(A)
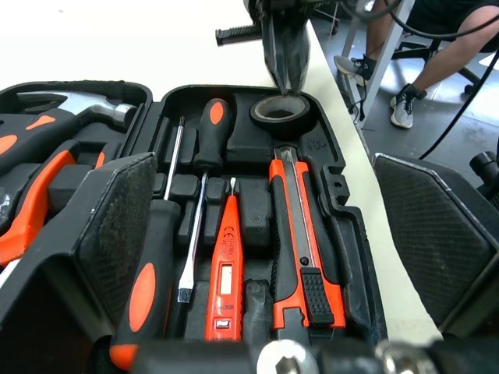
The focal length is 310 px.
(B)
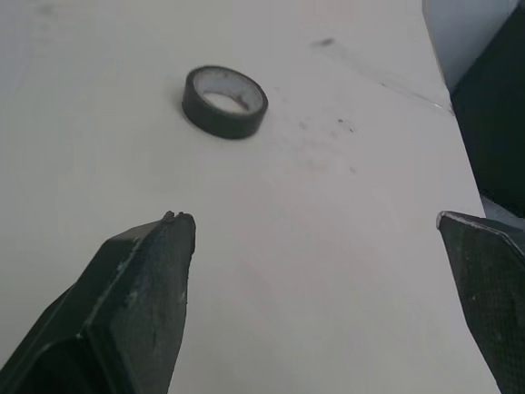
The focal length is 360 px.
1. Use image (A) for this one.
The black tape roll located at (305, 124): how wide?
For the black tape roll located at (305, 124), the width is 48 millimetres.
